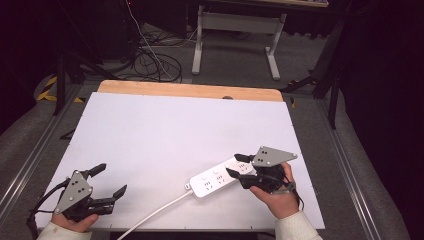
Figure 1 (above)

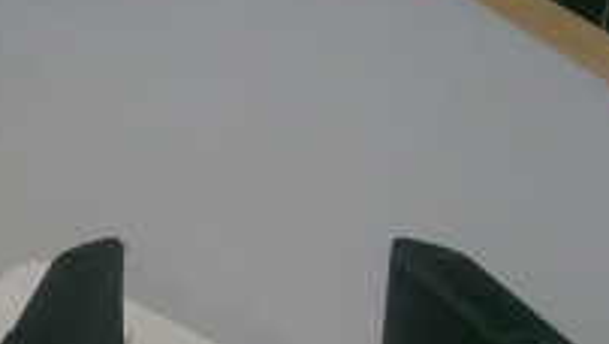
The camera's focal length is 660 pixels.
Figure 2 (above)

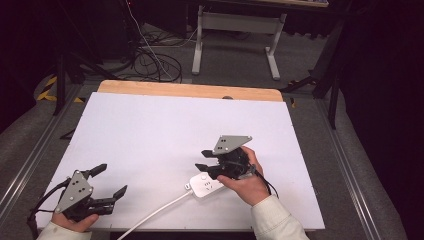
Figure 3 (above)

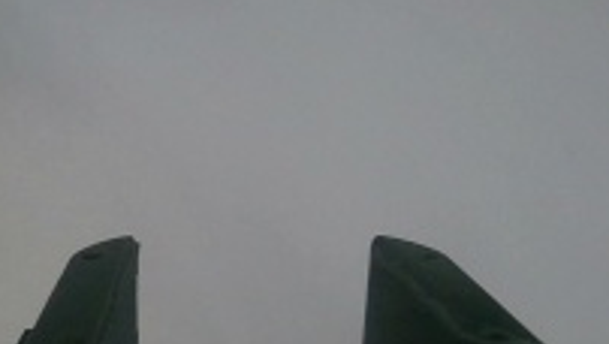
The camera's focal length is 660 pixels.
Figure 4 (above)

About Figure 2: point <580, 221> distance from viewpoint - 35.7 cm.
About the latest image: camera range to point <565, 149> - 33.6 cm.
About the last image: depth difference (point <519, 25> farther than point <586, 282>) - 11.3 cm.
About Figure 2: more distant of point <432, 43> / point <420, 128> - Point <432, 43>.
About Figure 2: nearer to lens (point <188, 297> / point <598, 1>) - Point <188, 297>.
